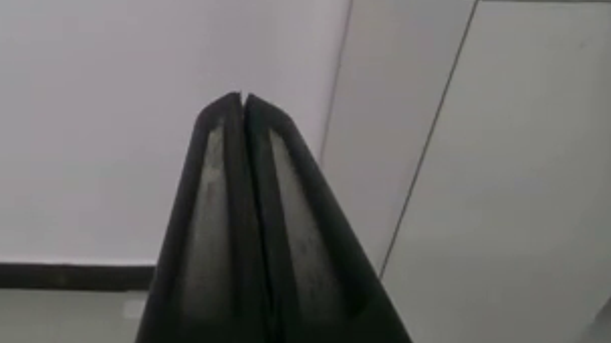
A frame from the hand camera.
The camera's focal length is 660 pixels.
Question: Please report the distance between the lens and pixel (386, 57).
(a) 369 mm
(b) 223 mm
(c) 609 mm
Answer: c

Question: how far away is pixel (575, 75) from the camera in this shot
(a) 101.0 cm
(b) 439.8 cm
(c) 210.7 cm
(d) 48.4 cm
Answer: d

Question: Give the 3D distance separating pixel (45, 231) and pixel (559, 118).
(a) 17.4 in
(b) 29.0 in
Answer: b

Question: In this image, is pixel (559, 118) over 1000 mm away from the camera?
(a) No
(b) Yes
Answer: a

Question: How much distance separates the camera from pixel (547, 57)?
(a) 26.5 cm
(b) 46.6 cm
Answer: b

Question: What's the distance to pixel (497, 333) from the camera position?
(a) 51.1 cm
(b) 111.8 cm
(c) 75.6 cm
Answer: c

